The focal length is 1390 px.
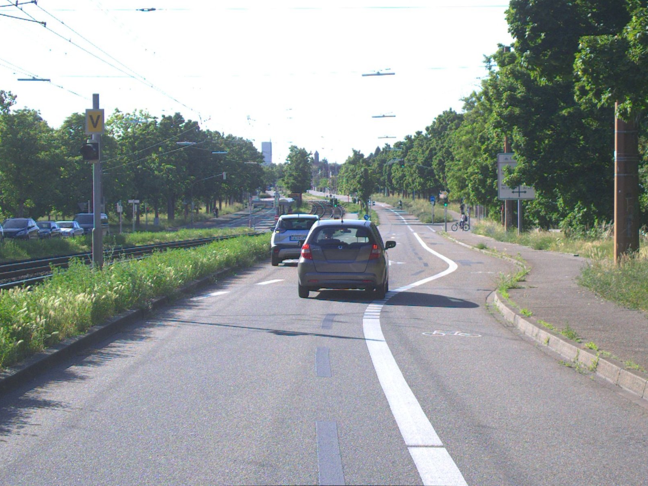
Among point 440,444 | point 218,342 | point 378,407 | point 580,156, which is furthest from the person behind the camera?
point 580,156

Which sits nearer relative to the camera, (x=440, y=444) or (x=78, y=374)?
(x=440, y=444)

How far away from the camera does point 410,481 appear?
8.18 meters

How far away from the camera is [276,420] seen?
34.6ft

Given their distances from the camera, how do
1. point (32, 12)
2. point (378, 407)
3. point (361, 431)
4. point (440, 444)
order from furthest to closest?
point (32, 12), point (378, 407), point (361, 431), point (440, 444)

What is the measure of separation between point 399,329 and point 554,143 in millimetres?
40515

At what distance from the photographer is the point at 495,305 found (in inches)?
1026

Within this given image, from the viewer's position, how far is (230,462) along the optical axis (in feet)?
28.6

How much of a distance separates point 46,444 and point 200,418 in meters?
1.44

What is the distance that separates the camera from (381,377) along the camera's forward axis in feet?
44.5

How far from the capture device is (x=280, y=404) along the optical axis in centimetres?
1150

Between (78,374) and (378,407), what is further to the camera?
(78,374)

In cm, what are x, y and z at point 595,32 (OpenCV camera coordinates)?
(474, -366, 2423)

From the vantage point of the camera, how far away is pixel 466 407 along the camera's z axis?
11.4m

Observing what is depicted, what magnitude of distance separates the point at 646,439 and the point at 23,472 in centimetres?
441

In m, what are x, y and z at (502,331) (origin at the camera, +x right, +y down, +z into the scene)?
(2.55, 1.25, 19.78)

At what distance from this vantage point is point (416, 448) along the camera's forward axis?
935cm

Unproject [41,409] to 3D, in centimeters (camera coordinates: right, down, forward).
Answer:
(-230, 135, 1130)

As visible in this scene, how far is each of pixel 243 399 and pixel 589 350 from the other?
17.0 feet

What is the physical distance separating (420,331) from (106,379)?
272 inches

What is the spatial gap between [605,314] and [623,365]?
7084 millimetres

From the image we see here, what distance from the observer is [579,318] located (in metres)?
20.0

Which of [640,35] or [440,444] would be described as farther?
[640,35]
